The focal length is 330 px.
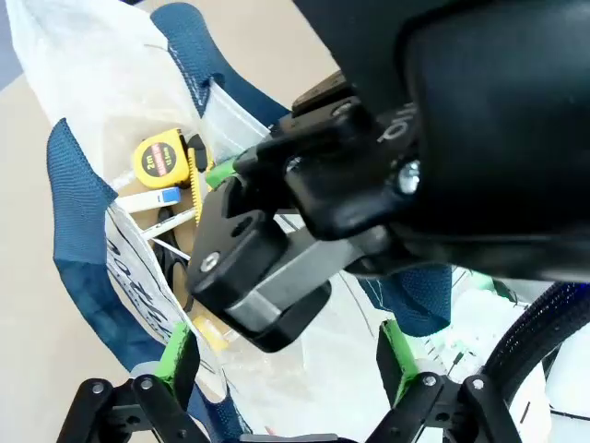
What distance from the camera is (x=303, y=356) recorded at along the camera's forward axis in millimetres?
428

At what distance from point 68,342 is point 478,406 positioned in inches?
16.56

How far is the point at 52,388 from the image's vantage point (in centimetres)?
31.0

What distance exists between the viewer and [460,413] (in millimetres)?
82

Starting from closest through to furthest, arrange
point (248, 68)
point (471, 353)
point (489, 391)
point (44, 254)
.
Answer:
point (489, 391) < point (44, 254) < point (248, 68) < point (471, 353)

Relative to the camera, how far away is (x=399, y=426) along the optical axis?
0.245ft

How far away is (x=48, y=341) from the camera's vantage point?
1.027 feet

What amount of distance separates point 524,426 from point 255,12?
1.394m

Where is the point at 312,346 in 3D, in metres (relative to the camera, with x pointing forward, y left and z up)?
(0.430, -0.024, -0.162)

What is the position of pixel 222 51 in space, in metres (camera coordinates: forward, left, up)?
(0.388, 0.094, 0.228)

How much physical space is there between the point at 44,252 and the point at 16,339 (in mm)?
126

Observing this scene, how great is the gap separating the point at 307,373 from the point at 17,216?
17.02 inches

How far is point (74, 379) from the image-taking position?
323mm

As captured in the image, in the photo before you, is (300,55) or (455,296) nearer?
(300,55)

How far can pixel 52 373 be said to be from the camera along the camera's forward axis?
31.2 cm

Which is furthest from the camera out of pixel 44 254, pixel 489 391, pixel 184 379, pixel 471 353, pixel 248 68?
pixel 471 353

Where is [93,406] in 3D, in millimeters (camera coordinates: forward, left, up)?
(76, 60, -53)

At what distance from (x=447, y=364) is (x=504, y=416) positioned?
762 mm

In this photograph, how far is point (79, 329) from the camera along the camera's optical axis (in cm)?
32.9

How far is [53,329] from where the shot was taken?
31.7 centimetres

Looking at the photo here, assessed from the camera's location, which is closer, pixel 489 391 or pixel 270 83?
pixel 489 391

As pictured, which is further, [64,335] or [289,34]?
[289,34]

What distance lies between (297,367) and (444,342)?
0.450m
